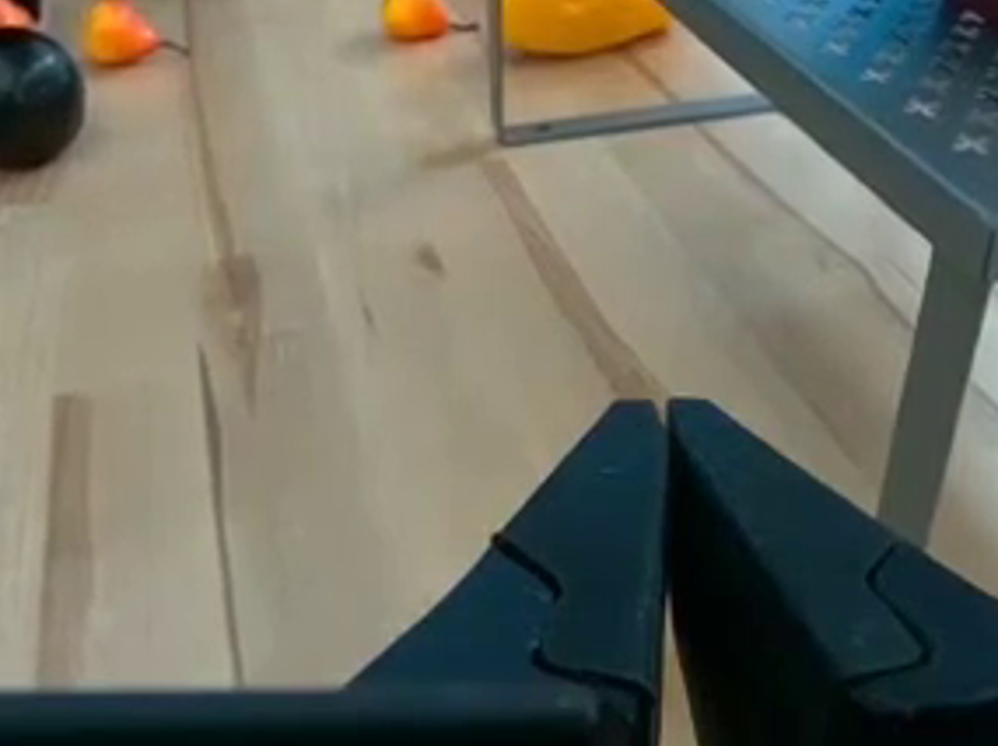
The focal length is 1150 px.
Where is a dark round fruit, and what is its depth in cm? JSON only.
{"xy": [8, 78], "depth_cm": 45.4}
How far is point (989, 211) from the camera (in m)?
0.18
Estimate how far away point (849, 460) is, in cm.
33.0
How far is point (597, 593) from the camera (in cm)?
6.9
